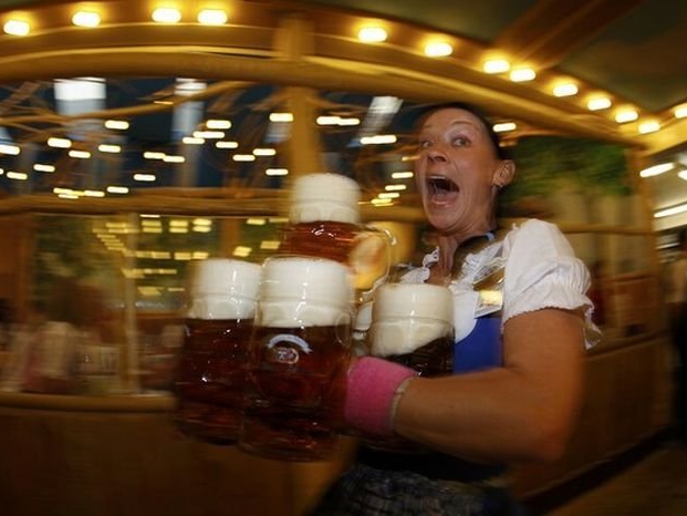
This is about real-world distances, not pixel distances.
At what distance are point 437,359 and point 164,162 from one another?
150 centimetres

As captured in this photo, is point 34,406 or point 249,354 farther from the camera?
point 34,406

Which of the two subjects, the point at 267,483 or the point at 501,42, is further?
the point at 501,42

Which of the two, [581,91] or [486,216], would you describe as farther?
[581,91]

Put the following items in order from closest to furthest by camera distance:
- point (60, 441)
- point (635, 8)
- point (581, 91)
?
point (60, 441) → point (635, 8) → point (581, 91)

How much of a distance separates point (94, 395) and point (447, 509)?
1.31 m

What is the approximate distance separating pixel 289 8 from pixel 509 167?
2384mm

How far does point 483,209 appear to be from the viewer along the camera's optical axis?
1.28 m

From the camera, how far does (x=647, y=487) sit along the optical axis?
3.58 metres

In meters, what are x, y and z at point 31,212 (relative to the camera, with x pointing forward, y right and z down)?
(2.04, -0.93, -0.14)

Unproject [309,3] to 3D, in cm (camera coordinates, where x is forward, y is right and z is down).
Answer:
(344, -17, -127)

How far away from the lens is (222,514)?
2.03 m

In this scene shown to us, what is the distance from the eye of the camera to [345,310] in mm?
873

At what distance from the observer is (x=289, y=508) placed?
199 centimetres

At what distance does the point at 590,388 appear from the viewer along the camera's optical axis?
10.0ft

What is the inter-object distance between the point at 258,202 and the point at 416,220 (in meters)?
0.49

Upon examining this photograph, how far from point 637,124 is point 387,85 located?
3.45 metres

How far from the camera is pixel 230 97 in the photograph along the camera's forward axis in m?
2.28

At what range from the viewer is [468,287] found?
3.64 feet

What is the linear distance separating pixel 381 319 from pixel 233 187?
1.34 meters

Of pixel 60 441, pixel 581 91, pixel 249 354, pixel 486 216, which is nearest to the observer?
pixel 249 354

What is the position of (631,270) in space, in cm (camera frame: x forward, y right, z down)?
(334, 138, 6)

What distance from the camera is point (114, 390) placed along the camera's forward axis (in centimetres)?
200
